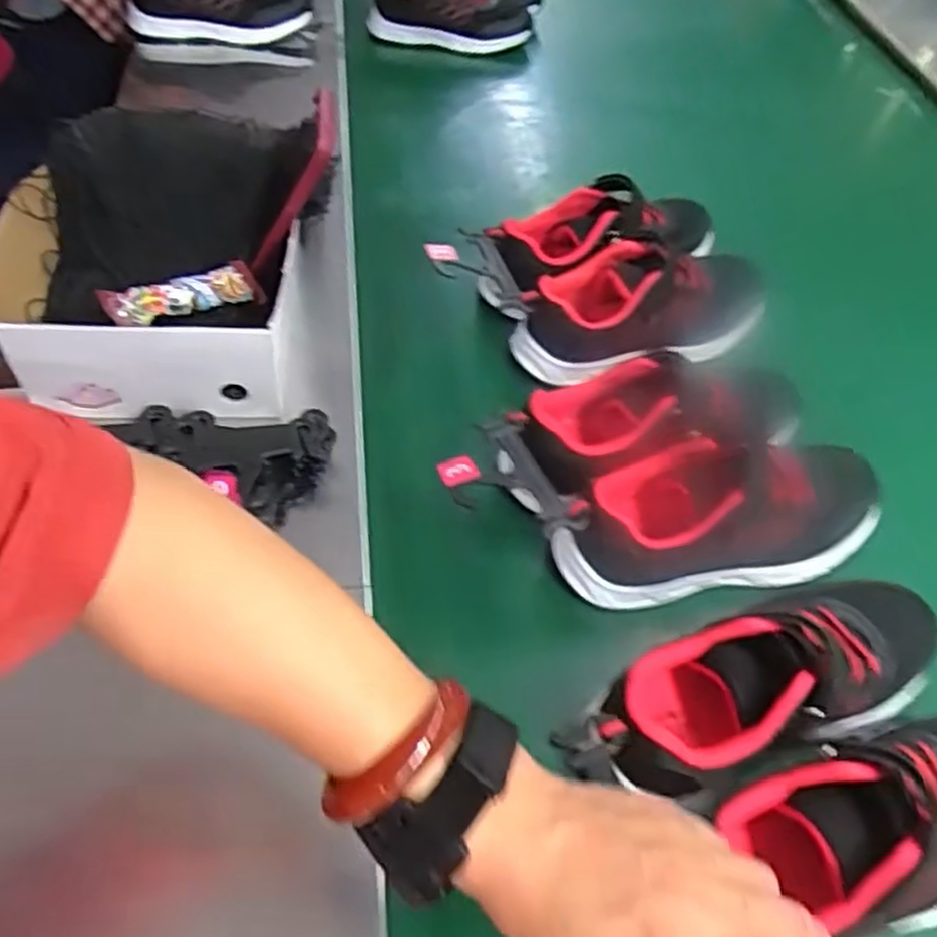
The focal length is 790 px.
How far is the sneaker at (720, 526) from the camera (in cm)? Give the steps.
Opposite edges: (549, 549), (879, 497)
Real size across the view ≈ 22.9 cm
Size in pixels = √((879 − 549)² + (549 − 497)²) = 334 px
Distance from the camera = focal length × real size / size in pixels = 790 × 22.9 / 334 = 54.2 cm
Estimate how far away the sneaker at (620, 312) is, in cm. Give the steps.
Opposite edges: (509, 337), (764, 291)
Real size across the view ≈ 22.1 cm
Size in pixels = √((764 − 509)² + (337 − 291)²) = 259 px
Distance from the camera = focal length × real size / size in pixels = 790 × 22.1 / 259 = 67.4 cm
